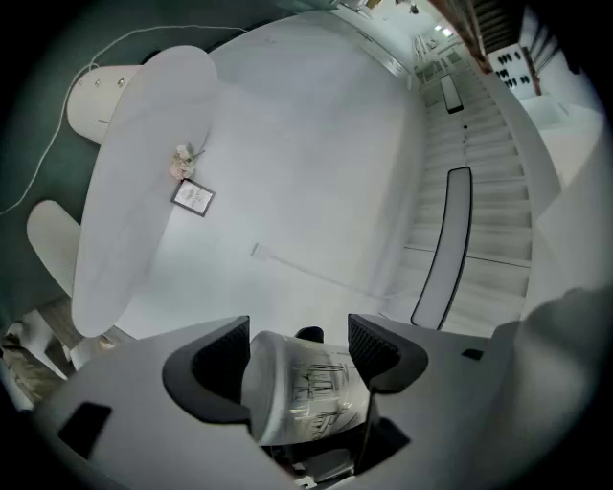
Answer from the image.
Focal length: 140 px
[INFO] point x=196, y=158 range from camera: 24.1 inches.
[INFO] point x=349, y=273 camera distance: 44.3 inches.
[INFO] real distance point x=349, y=273 to point x=379, y=225: 21.0 inches.
[INFO] depth gap point x=379, y=225 vs point x=437, y=291: 17.7 inches.
[INFO] point x=207, y=168 depth from viewpoint: 27.1 inches.
[INFO] point x=232, y=189 camera depth: 29.7 inches.
[INFO] point x=386, y=279 distance from viewpoint: 46.8 inches.
[INFO] Euclidean distance point x=386, y=279 to point x=437, y=291: 17.7 inches.
